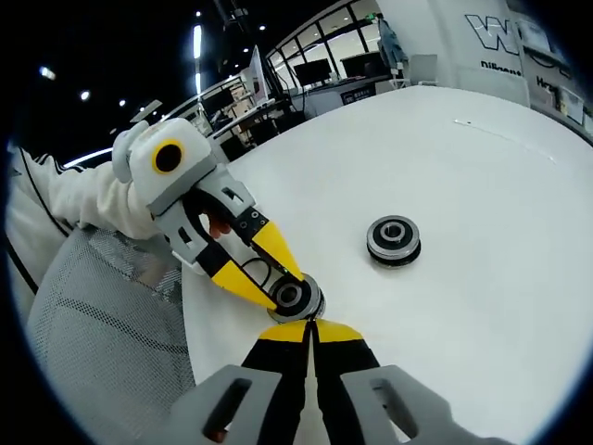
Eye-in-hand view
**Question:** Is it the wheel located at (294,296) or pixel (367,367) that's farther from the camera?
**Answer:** the wheel located at (294,296)

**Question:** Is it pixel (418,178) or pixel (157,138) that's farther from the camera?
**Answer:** pixel (418,178)

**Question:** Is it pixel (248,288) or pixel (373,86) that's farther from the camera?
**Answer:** pixel (373,86)

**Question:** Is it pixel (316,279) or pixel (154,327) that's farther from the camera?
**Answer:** pixel (154,327)

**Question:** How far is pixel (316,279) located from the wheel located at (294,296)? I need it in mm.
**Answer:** 32 mm

